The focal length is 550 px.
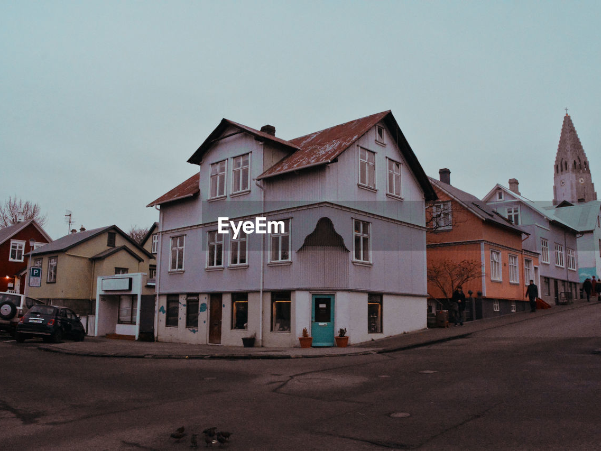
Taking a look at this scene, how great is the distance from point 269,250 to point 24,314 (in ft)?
40.9

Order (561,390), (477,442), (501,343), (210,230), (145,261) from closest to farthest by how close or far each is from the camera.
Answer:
1. (477,442)
2. (561,390)
3. (501,343)
4. (210,230)
5. (145,261)

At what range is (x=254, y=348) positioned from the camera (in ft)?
69.6

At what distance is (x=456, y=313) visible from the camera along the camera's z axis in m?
27.2

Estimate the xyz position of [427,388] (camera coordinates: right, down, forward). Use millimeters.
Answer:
(2450, 3130, 10550)

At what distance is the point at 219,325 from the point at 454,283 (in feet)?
45.7

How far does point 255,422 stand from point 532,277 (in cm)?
3400

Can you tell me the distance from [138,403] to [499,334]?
1564 centimetres

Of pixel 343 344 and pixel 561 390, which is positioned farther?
pixel 343 344

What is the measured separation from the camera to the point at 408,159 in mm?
26363

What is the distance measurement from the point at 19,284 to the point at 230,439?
2114 inches

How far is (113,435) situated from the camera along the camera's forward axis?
747cm

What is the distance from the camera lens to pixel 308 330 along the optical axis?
2122cm

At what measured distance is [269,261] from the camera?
2287cm

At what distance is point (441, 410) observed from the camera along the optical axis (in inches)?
339

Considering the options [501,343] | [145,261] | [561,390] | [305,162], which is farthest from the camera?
[145,261]

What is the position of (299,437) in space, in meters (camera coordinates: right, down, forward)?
(-0.01, 2.79, 7.23)

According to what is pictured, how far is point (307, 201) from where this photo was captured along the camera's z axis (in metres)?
22.1

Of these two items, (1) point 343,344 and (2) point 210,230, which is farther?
(2) point 210,230

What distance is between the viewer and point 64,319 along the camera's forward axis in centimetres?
2487

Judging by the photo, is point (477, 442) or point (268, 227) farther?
point (268, 227)

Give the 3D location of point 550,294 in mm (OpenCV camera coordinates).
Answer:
(18563, 5140, 40684)

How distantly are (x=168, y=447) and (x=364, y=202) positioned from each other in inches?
678
